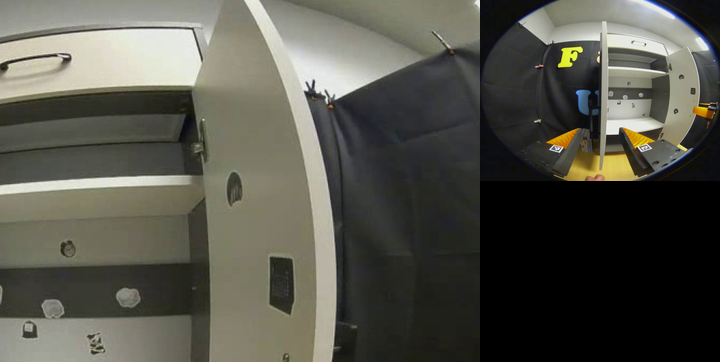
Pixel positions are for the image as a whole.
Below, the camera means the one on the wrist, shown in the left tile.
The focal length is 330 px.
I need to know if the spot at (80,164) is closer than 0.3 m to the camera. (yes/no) No
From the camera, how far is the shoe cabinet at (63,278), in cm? 54.2 cm
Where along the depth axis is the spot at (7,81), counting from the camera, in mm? 366 mm
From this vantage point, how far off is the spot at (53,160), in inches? 23.1 in
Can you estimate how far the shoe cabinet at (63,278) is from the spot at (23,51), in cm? 50.3 cm
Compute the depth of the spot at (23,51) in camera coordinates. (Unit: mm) 388 mm
